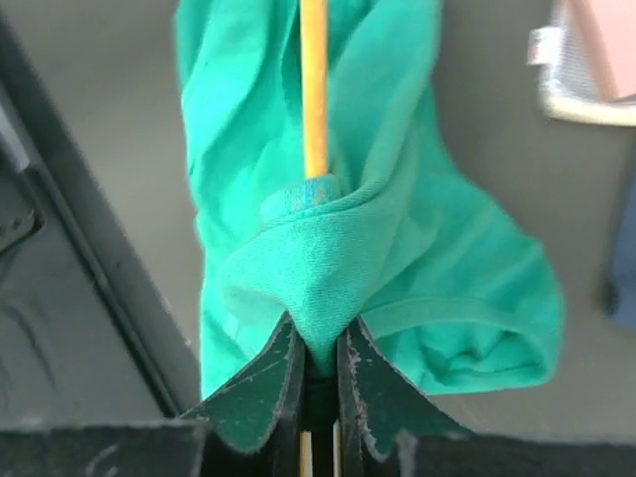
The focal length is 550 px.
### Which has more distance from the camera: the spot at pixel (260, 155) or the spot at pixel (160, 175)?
The spot at pixel (160, 175)

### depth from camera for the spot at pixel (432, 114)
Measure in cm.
About 34.3 cm

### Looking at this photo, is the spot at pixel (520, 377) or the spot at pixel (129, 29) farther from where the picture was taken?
The spot at pixel (129, 29)

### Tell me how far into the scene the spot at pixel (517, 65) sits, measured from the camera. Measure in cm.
About 37.2 cm

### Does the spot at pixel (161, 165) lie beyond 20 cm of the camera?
Yes

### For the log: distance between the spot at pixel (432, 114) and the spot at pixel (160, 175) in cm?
About 20.1 cm

